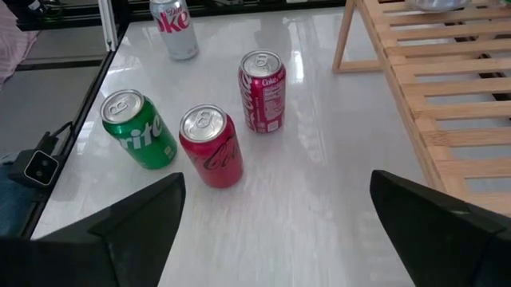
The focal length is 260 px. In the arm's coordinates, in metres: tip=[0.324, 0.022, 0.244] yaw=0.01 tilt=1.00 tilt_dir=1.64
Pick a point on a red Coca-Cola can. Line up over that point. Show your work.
Red Coca-Cola can: at (208, 139)
Going straight down, the gripper lands at: (281, 280)
Error right in the picture ≈ -0.071 m
Error up in the picture ≈ 0.120 m
Picture right, in the arm's axes = (cos(yaw), sin(yaw)) = (cos(0.01), sin(0.01)) = (1.000, 0.010)
Picture up, in the arm's axes = (-sin(yaw), cos(yaw)) = (-0.010, 1.000)
Move = error right × picture right + error up × picture up = -0.071 × (1.000, 0.010) + 0.120 × (-0.010, 1.000) = (-0.072, 0.119) m
New position = tip + move = (0.324, 0.022) + (-0.072, 0.119) = (0.252, 0.141) m
Length of the move = √((-0.072)² + 0.119²) = 0.139 m
Lined up before the move (within 0.02 m)? 0.139 ≥ 0.02, so no
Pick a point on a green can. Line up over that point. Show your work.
Green can: at (133, 123)
Going straight down, the gripper lands at: (281, 280)
Error right in the picture ≈ -0.168 m
Error up in the picture ≈ 0.153 m
Picture right, in the arm's axes = (cos(yaw), sin(yaw)) = (cos(0.01), sin(0.01)) = (1.000, 0.010)
Picture up, in the arm's axes = (-sin(yaw), cos(yaw)) = (-0.010, 1.000)
Move = error right × picture right + error up × picture up = -0.168 × (1.000, 0.010) + 0.153 × (-0.010, 1.000) = (-0.170, 0.151) m
New position = tip + move = (0.324, 0.022) + (-0.170, 0.151) = (0.154, 0.173) m
Length of the move = √((-0.170)² + 0.151²) = 0.227 m
Lined up before the move (within 0.02 m)? 0.227 ≥ 0.02, so no
